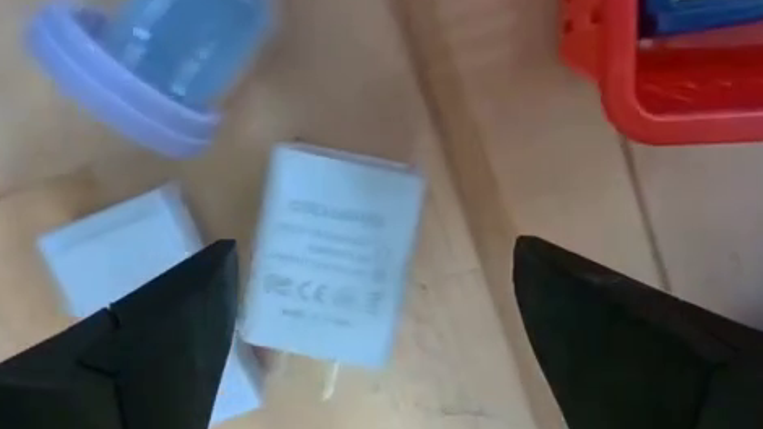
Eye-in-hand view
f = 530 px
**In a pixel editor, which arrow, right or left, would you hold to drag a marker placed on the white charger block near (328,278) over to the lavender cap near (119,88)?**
left

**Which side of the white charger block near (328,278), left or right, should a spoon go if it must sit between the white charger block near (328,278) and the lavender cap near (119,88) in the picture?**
left

